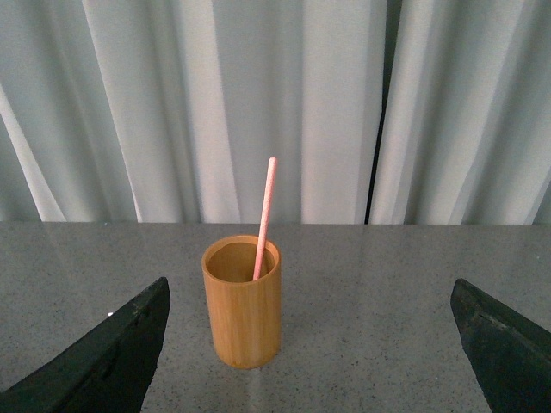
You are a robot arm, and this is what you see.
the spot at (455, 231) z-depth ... 63.0 cm
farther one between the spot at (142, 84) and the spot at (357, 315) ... the spot at (142, 84)
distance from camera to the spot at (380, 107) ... 55.7 cm
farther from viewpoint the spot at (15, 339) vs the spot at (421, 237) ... the spot at (421, 237)
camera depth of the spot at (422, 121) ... 56.6 cm
